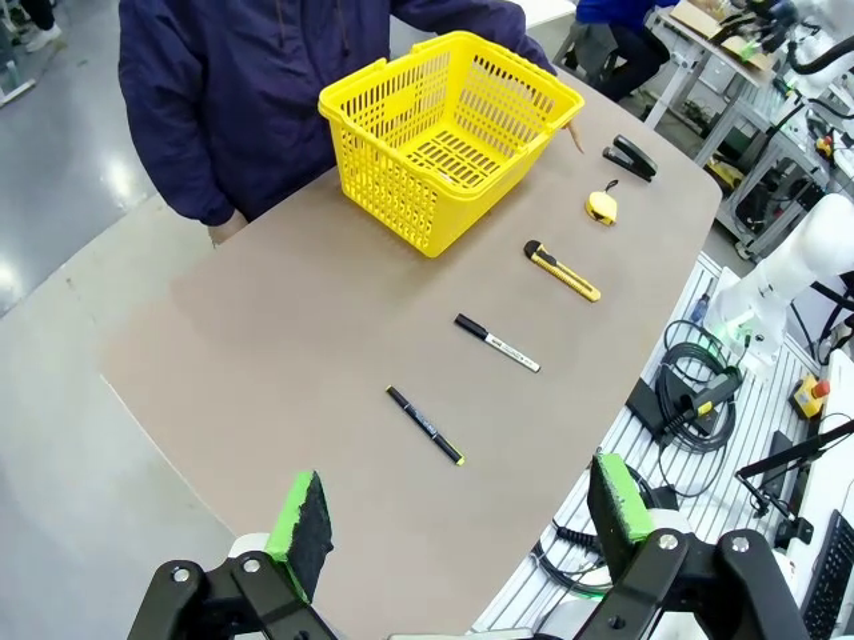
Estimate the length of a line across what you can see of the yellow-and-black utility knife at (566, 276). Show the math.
Real size ≈ 14.5 cm
Edges: (526, 243), (596, 301)
Apparent size = sqrt((596 - 526)^2 + (301 - 243)^2) = 91 px
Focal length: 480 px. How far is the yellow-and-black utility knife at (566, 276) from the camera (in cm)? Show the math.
Distance = focal length * real size / apparent size = 480 * 14.5 / 91 = 76.5 cm
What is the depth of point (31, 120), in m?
1.856
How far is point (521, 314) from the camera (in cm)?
70.2
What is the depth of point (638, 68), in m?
2.244
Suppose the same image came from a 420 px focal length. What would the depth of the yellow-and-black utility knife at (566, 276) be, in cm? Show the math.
Distance = focal length * real size / apparent size = 420 * 14.5 / 91 = 66.9 cm
